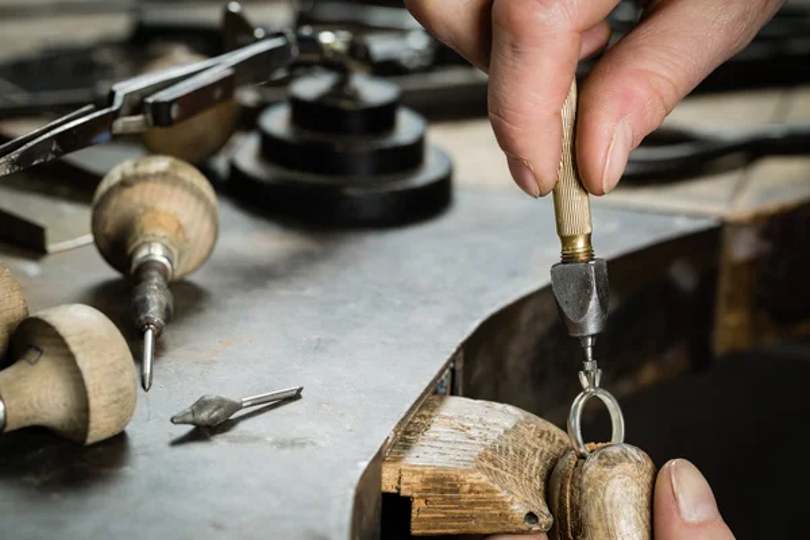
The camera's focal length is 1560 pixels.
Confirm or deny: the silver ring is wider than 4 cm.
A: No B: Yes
A
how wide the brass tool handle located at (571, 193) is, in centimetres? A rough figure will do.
1 cm
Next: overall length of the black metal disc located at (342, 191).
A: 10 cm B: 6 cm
A
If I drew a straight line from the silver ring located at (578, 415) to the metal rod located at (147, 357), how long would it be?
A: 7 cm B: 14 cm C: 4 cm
B
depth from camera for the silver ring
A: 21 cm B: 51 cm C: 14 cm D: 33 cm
B
